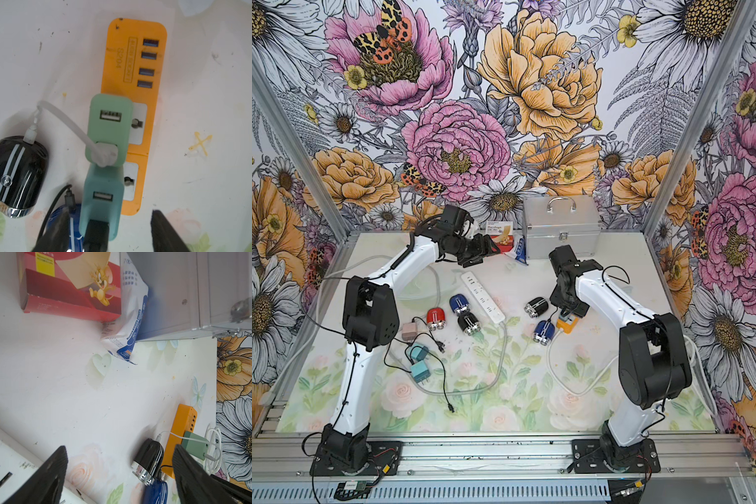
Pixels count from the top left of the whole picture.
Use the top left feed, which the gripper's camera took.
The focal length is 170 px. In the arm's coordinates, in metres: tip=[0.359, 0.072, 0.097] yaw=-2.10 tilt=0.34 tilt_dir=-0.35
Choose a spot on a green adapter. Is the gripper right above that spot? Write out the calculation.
Green adapter: pixel (110, 127)
Where the gripper would land: (112, 206)
Gap right in the image ≈ -0.003 m
Gap up in the image ≈ 0.043 m
Image right, in the arm's axes = (cos(yaw), sin(yaw)) = (cos(-2.10), sin(-2.10)) = (-0.505, -0.863)
Image up, in the arm's axes = (-sin(yaw), cos(yaw)) = (0.863, -0.505)
Move = gap right × image right + gap up × image up = -0.003 × (-0.505, -0.863) + 0.043 × (0.863, -0.505) = (0.039, -0.019) m
Target = tip + move = (0.359, 0.072) + (0.039, -0.019) = (0.398, 0.053) m
Distance to move = √(0.039² + (-0.019)²) = 0.043 m
Lined up (within 0.02 m)? 0.043 ≥ 0.02, so no
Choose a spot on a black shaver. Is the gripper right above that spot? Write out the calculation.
Black shaver: pixel (13, 176)
Where the gripper would land: (112, 206)
Gap right in the image ≈ -0.099 m
Gap up in the image ≈ -0.008 m, ignoring height (the point only appears above the landing spot because of the viewpoint)
Image right, in the arm's axes = (cos(yaw), sin(yaw)) = (cos(-2.10), sin(-2.10)) = (-0.505, -0.863)
Image up, in the arm's axes = (-sin(yaw), cos(yaw)) = (0.863, -0.505)
Move = gap right × image right + gap up × image up = -0.099 × (-0.505, -0.863) + (-0.008) × (0.863, -0.505) = (0.043, 0.089) m
Target = tip + move = (0.359, 0.072) + (0.043, 0.089) = (0.402, 0.161) m
Distance to move = √(0.043² + 0.089²) = 0.099 m
Lined up (within 0.02 m)? 0.099 ≥ 0.02, so no
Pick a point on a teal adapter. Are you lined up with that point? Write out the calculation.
Teal adapter: pixel (103, 189)
Where the gripper would land: (112, 206)
Gap right in the image ≈ -0.006 m
Gap up in the image ≈ 0.009 m
Image right, in the arm's axes = (cos(yaw), sin(yaw)) = (cos(-2.10), sin(-2.10)) = (-0.505, -0.863)
Image up, in the arm's axes = (-sin(yaw), cos(yaw)) = (0.863, -0.505)
Move = gap right × image right + gap up × image up = -0.006 × (-0.505, -0.863) + 0.009 × (0.863, -0.505) = (0.011, 0.001) m
Target = tip + move = (0.359, 0.072) + (0.011, 0.001) = (0.370, 0.073) m
Distance to move = √(0.011² + 0.001²) = 0.011 m
Lined up (within 0.02 m)? 0.011 < 0.02, so yes
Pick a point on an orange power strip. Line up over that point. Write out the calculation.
Orange power strip: pixel (131, 57)
Where the gripper would land: (112, 206)
Gap right in the image ≈ 0.013 m
Gap up in the image ≈ 0.095 m
Image right, in the arm's axes = (cos(yaw), sin(yaw)) = (cos(-2.10), sin(-2.10)) = (-0.505, -0.863)
Image up, in the arm's axes = (-sin(yaw), cos(yaw)) = (0.863, -0.505)
Move = gap right × image right + gap up × image up = 0.013 × (-0.505, -0.863) + 0.095 × (0.863, -0.505) = (0.075, -0.059) m
Target = tip + move = (0.359, 0.072) + (0.075, -0.059) = (0.434, 0.013) m
Distance to move = √(0.075² + (-0.059)²) = 0.095 m
Lined up before the move (within 0.02 m)? 0.095 ≥ 0.02, so no
